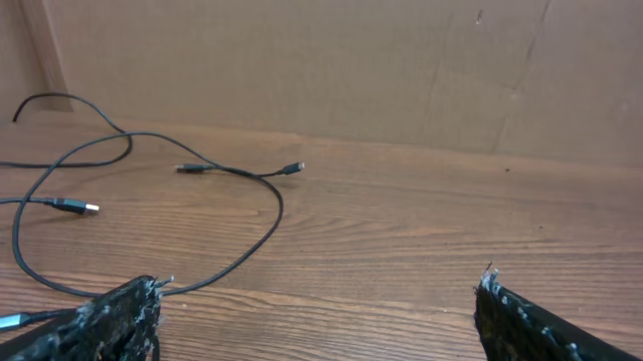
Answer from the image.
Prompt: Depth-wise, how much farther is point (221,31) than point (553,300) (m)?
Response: Close to 0.223 m.

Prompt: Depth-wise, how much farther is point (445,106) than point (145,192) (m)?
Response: Close to 0.168 m.

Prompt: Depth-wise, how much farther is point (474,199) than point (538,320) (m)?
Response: Close to 0.399 m.

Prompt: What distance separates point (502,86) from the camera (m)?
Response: The depth is 0.564 m.

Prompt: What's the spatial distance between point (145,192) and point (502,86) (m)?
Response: 0.588 m or so.

